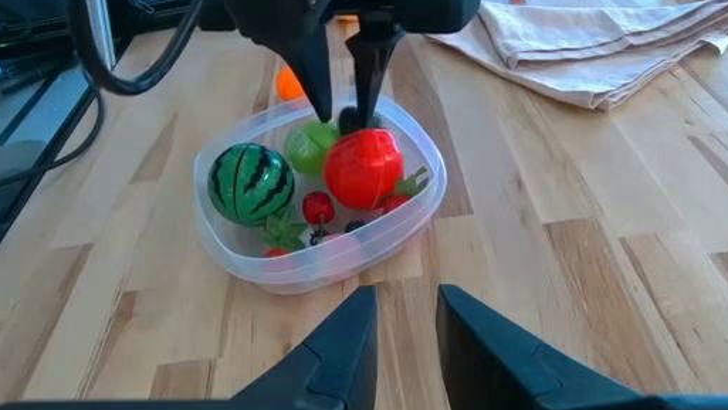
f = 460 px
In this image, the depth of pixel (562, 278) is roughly 11.1 in.
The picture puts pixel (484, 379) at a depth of 2.8 in.
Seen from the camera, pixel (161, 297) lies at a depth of 12.6 in.
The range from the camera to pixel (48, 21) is 27.9 in.
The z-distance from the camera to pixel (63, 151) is 18.8 in.
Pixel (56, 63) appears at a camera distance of 25.3 in.
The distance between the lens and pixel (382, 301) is 11.4 in.
